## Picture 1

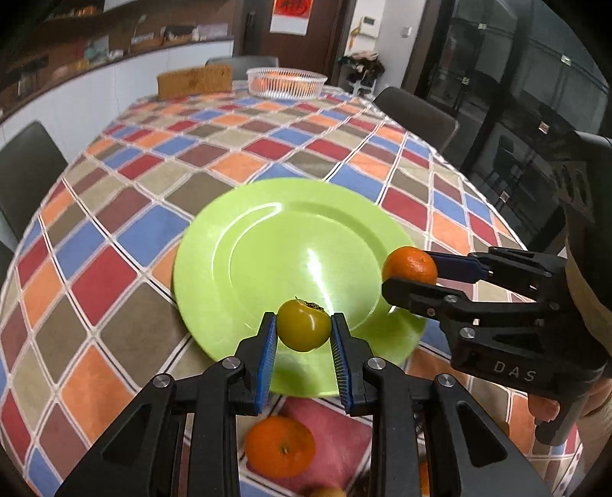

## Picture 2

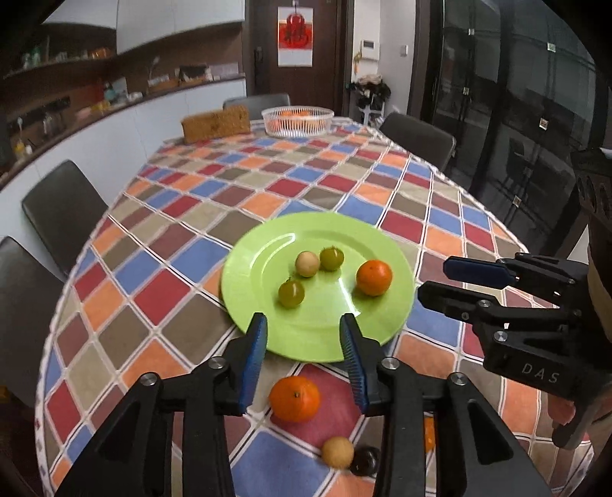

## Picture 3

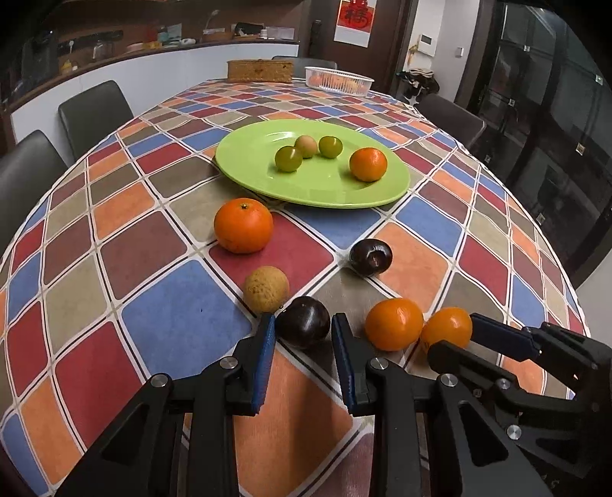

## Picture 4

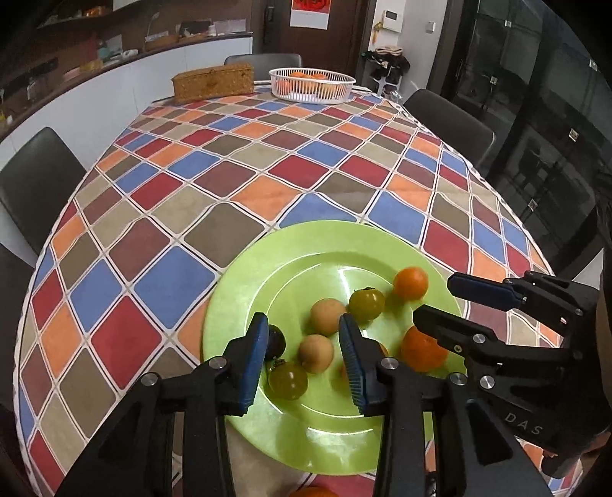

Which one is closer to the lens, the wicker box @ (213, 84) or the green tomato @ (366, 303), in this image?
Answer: the green tomato
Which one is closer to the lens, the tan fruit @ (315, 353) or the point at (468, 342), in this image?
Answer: the point at (468, 342)
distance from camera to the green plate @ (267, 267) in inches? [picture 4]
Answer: 7.8 inches
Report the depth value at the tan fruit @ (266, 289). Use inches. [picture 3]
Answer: 4.8 inches
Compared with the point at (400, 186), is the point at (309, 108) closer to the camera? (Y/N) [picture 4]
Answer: N
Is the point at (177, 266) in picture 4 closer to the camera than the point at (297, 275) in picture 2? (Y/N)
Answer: Y
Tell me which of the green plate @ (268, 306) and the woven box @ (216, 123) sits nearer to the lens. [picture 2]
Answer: the green plate
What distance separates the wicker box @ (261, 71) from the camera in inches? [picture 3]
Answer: 26.2 inches
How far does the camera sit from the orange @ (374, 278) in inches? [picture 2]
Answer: 9.3 inches
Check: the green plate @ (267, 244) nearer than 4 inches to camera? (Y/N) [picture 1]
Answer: N
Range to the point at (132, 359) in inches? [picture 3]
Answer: 4.0 inches
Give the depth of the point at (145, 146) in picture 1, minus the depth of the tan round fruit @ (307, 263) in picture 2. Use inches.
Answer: 2.3 inches
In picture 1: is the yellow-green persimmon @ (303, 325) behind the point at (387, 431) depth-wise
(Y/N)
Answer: Y
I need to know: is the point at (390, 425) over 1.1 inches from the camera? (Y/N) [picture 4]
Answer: Y
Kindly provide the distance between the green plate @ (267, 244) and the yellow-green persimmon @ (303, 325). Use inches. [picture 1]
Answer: 4.7 inches
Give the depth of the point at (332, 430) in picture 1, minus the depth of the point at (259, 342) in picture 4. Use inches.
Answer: 1.0 inches
